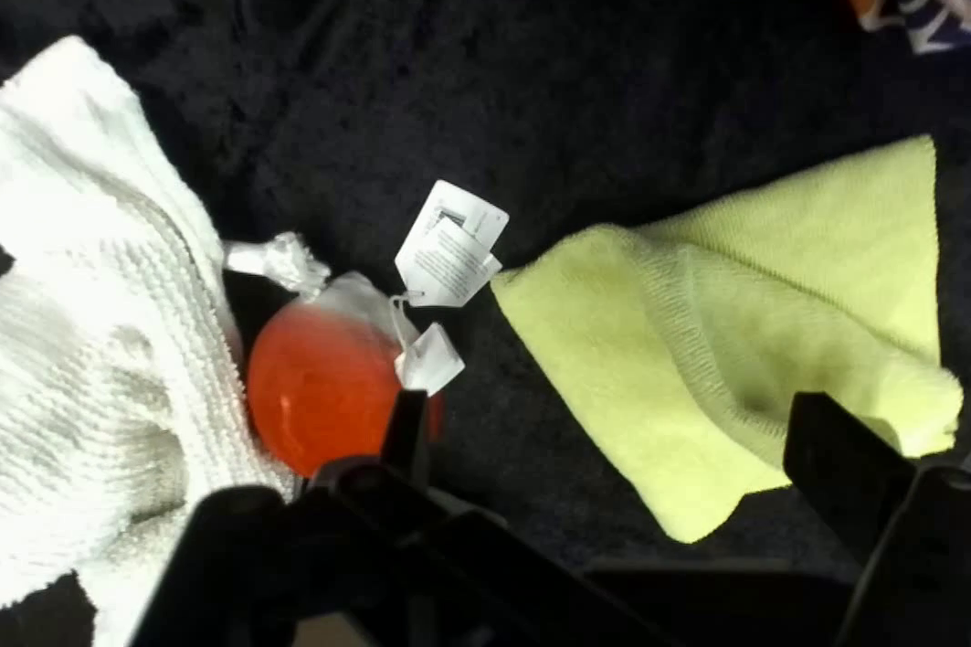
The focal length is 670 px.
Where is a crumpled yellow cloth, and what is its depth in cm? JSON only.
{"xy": [700, 336], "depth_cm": 22.1}
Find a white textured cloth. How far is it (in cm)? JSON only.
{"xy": [79, 382], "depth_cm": 25.1}
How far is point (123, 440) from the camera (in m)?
0.248
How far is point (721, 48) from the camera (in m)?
0.230
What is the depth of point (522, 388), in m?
0.312
